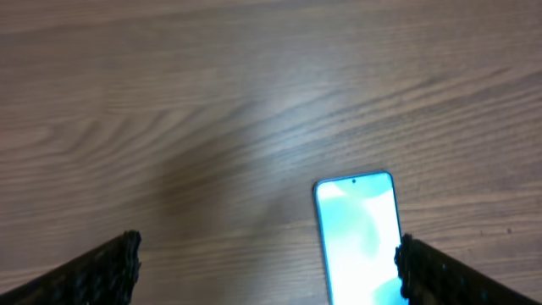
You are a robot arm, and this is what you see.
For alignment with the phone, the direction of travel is right.
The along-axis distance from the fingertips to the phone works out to 14.0 centimeters.
